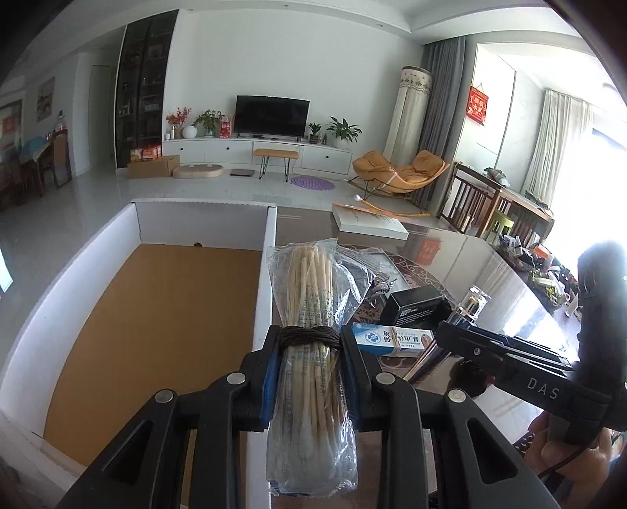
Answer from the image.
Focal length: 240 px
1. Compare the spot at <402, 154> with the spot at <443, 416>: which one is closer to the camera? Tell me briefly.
The closer one is the spot at <443, 416>.
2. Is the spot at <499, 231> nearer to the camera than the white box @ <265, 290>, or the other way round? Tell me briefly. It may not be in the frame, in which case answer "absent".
the white box @ <265, 290>
